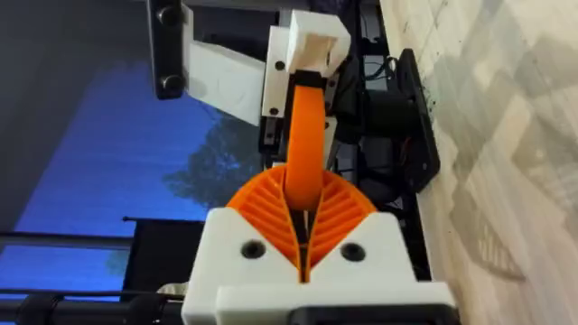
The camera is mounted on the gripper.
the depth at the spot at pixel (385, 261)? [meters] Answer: 0.106
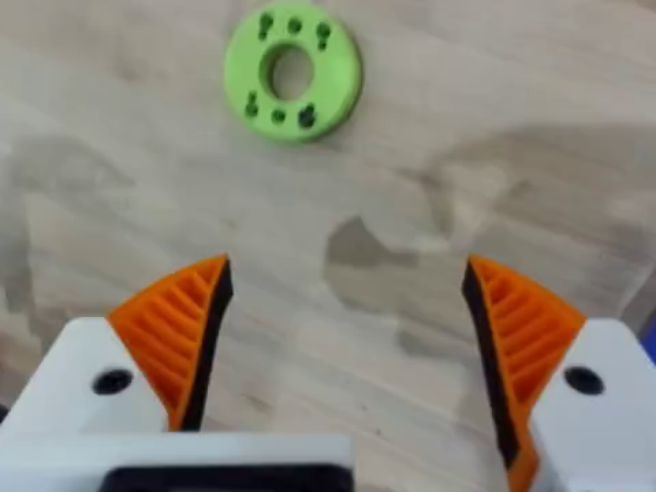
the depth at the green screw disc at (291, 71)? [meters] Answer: 0.343
